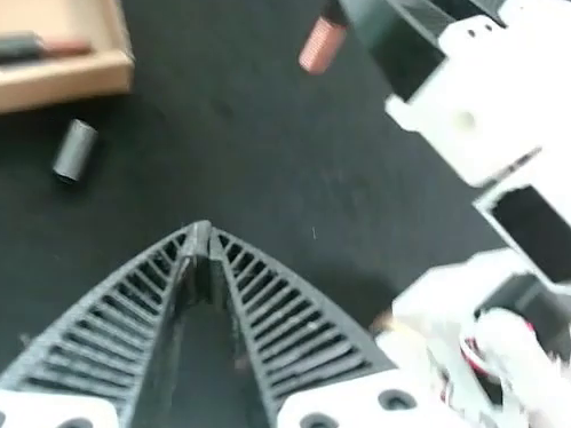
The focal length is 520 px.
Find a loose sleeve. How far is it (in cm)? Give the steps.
Pixel: (76, 149)
Edge pixels: (62, 181), (86, 122)
Size in the image = sqrt((86 - 62)^2 + (181 - 122)^2) = 64 px
Physical size ≈ 3.9 cm
Depth = focal length * physical size / size in the image = 520 * 3.9 / 64 = 31.7 cm
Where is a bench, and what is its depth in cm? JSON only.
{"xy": [242, 131], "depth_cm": 34.8}
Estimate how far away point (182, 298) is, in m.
0.109
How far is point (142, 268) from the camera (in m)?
0.112
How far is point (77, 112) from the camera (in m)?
0.326
